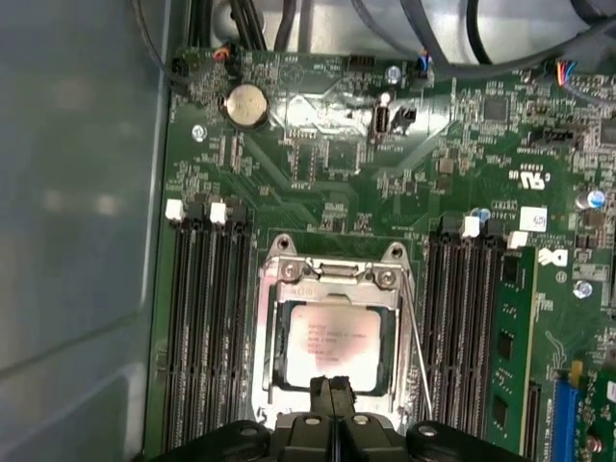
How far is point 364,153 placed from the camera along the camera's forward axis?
7.45 inches

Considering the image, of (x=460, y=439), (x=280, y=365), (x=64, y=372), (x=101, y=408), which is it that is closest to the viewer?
(x=460, y=439)

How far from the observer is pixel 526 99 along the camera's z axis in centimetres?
18.8

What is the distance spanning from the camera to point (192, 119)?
191 millimetres

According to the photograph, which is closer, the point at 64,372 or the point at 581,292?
the point at 64,372

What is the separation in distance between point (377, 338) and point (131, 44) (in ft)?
0.549

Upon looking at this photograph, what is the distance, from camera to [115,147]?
0.493 ft

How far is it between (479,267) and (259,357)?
11.5 centimetres

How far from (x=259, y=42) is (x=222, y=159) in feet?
0.220

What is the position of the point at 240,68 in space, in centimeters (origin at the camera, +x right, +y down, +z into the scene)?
(-3.3, -8.3, 19.0)

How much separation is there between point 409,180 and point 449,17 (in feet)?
0.306

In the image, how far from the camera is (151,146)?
0.182m

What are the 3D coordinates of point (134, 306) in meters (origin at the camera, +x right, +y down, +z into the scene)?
(-0.079, 0.033, 0.174)

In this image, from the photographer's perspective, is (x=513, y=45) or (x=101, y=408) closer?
(x=101, y=408)

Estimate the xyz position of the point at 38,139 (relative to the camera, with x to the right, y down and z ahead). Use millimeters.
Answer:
(-77, -28, 109)

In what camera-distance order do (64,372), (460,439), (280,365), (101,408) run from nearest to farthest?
(460,439)
(64,372)
(101,408)
(280,365)

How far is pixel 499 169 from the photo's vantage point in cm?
18.8

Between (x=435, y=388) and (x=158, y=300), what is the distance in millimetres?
143

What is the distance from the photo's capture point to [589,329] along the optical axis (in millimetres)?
186

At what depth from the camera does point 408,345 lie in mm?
185

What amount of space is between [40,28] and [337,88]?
124mm

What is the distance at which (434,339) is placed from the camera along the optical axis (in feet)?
0.606

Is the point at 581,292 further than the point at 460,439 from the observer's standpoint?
Yes
